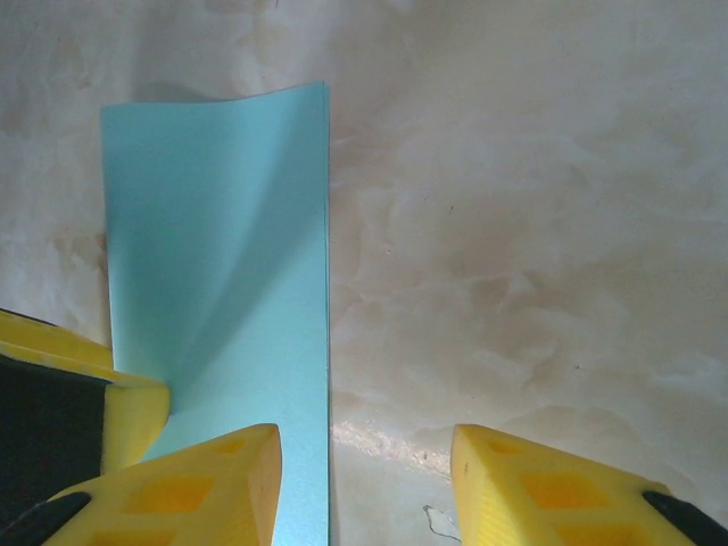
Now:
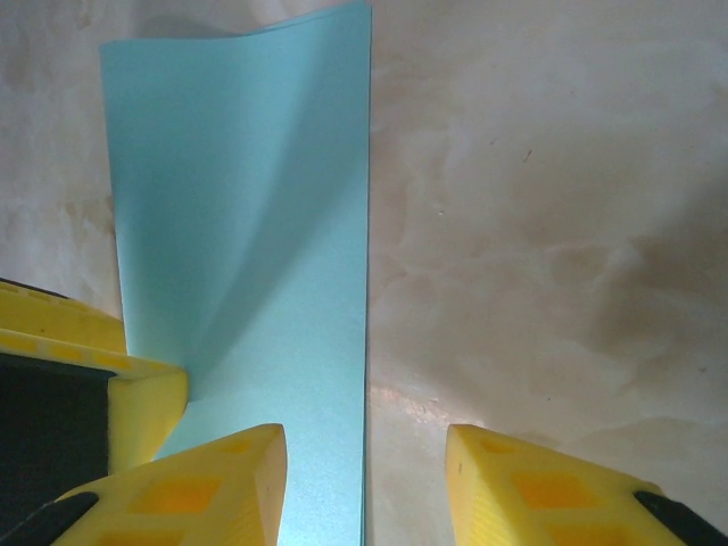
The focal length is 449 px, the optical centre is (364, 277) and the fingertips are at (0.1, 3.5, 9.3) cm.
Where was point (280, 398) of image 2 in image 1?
[254, 404]
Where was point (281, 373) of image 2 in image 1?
[256, 382]
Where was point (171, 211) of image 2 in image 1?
[160, 247]
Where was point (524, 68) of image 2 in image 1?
[447, 146]
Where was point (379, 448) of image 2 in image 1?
[342, 444]
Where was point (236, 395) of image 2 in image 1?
[214, 405]
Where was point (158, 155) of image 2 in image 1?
[150, 200]
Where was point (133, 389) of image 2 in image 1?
[126, 396]
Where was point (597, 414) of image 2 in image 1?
[507, 407]
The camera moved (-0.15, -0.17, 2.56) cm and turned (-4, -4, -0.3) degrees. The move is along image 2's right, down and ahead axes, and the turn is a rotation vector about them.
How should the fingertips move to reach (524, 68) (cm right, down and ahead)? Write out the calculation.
Match in image 1: (447, 146)
Lens distortion: small
Without the rotation = (447, 146) rotated by (4, 4, 0.3) degrees = (483, 109)
Parallax in x = 483 − 524 = -41 px
Pixels from centre = 483 − 364 = 119 px
Depth = (focal length × move right − pixels from centre × move ahead) ÷ parallax = (449 × (-0.15) − 119 × 2.56) ÷ (-41) = (-67.35 − 304.64) ÷ (-41) = -371.99 ÷ (-41) = 9.1 cm
Right of the camera = (x − centre x) × depth ÷ focal length = (524 − 364) × 9.1 ÷ 449 = 3.2 cm
Down from the camera = (y − centre y) × depth ÷ focal length = (68 − 277) × 9.1 ÷ 449 = -4.2 cm
Offset = (right, down, depth) − fingertips = (3.2, -4.2, 9.1) − (0.1, 3.5, 9.3) = (3.1, -7.7, -0.2) cm
Would the fingertips close on that exact spot? no
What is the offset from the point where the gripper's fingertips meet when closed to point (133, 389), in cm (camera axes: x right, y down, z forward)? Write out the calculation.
Match in image 1: (126, 396)
Lens distortion: small
Without the rotation = (126, 396) rotated by (4, 4, 0.3) degrees = (168, 359)
Parallax in x = 168 − 133 = 35 px
Pixels from centre = 168 − 364 = -196 px
Depth = (focal length × move right − pixels from centre × move ahead) ÷ parallax = (449 × (-0.15) − (-196) × 2.56) ÷ 35 = (-67.35 − (-501.76)) ÷ 35 = 434.41 ÷ 35 = 12.4 cm
Right of the camera = (x − centre x) × depth ÷ focal length = (133 − 364) × 12.4 ÷ 449 = -6.4 cm
Down from the camera = (y − centre y) × depth ÷ focal length = (389 − 277) × 12.4 ÷ 449 = 3.1 cm
Offset = (right, down, depth) − fingertips = (-6.4, 3.1, 12.4) − (0.1, 3.5, 9.3) = (-6.5, -0.4, 3.1) cm
Would the fingertips close on that exact spot? no
